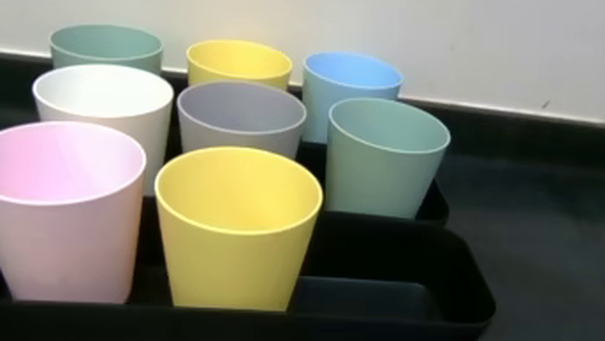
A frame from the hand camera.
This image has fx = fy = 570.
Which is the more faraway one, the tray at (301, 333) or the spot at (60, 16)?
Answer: The spot at (60, 16)
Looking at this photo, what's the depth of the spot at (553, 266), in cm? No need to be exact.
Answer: Approximately 39 cm
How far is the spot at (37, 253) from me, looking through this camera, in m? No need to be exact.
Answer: Approximately 0.25 m
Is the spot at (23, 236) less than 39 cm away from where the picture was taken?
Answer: Yes
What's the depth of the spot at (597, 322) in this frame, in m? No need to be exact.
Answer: Approximately 0.34 m
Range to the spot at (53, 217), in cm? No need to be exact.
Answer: Approximately 24 cm
